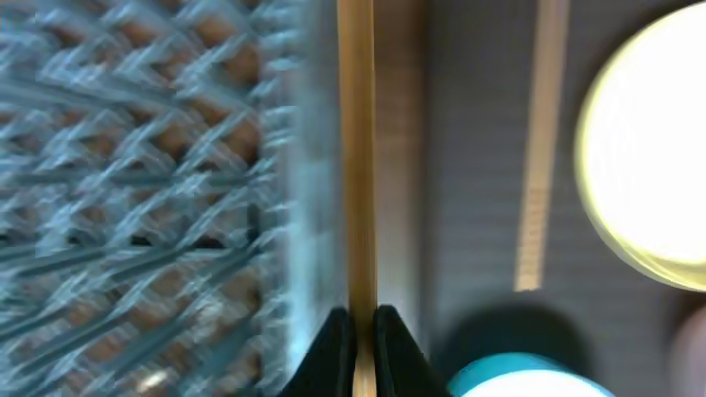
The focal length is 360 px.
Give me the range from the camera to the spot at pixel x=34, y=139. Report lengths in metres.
Around 0.252m
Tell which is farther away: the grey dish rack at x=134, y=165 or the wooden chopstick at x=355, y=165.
The grey dish rack
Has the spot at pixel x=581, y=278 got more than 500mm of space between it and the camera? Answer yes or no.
No
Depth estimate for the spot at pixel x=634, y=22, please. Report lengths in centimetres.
Around 23.8cm
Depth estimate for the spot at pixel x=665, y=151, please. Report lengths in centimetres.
Around 24.0cm
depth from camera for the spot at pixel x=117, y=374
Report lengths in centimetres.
Around 27.1cm
